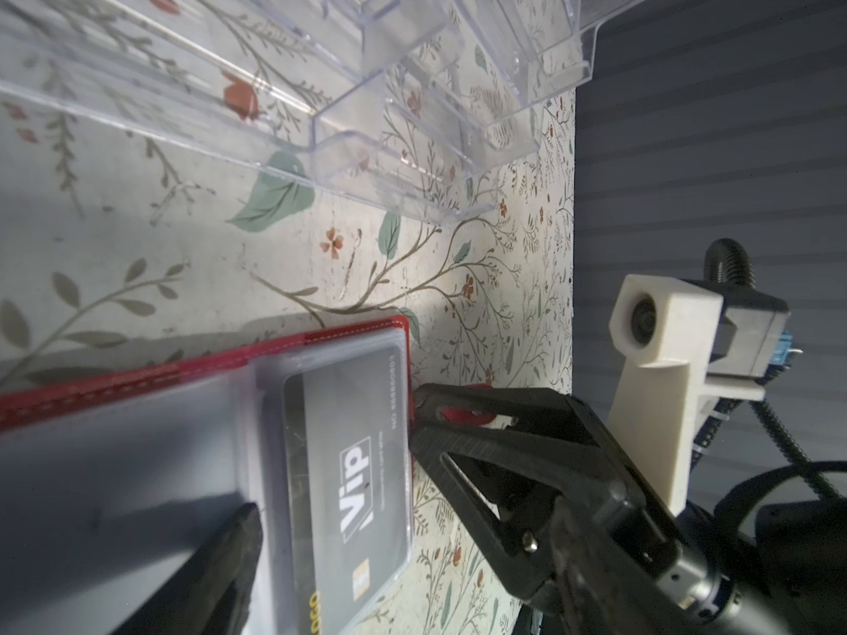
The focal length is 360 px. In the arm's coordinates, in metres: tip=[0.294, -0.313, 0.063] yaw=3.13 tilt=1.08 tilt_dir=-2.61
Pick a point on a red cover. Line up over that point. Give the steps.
Red cover: pixel (60, 395)
Spot straight below the gripper: (327, 492)
Gap right in the image ≈ -0.057 m
Gap up in the image ≈ 0.036 m
Image right, in the arm's axes = (cos(yaw), sin(yaw)) = (cos(3.13), sin(3.13)) = (-1.000, 0.012)
Image up, in the arm's axes = (-sin(yaw), cos(yaw)) = (-0.012, -1.000)
Move = gap right * image right + gap up * image up = -0.057 * (-1.000, 0.012) + 0.036 * (-0.012, -1.000) = (0.057, -0.037) m
Target = tip + move = (0.294, -0.313) + (0.057, -0.037) = (0.351, -0.350) m
Distance to move = sqrt(0.057^2 + (-0.037)^2) = 0.068 m
Lined up already (within 0.02 m)? 0.068 >= 0.02, so no
